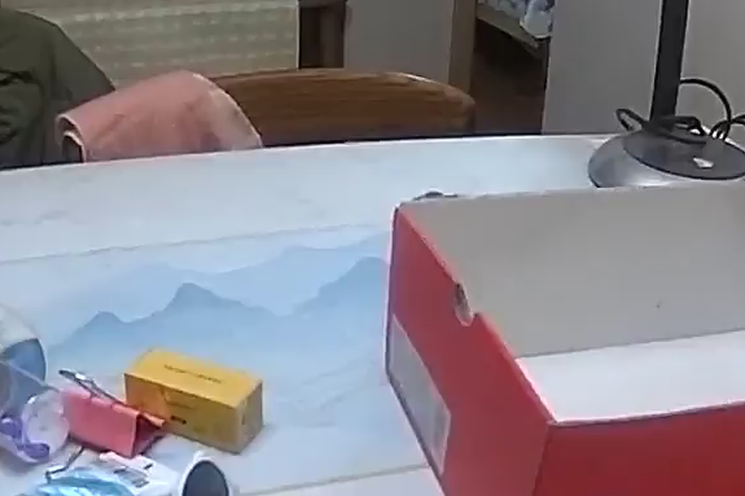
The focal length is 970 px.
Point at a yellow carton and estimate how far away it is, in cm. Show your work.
Location: (207, 402)
Edge pixels: (124, 379), (261, 419)
Apparent span = √((261 - 124)² + (419 - 379)²) = 143 px
Real span ≈ 7.8 cm
Depth = focal length × real span / apparent span = 970 × 7.8 / 143 = 52.9 cm
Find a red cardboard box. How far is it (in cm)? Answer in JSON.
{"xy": [704, 360], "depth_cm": 58.0}
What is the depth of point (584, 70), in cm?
134.4
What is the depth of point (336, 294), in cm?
66.3
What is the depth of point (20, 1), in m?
2.73
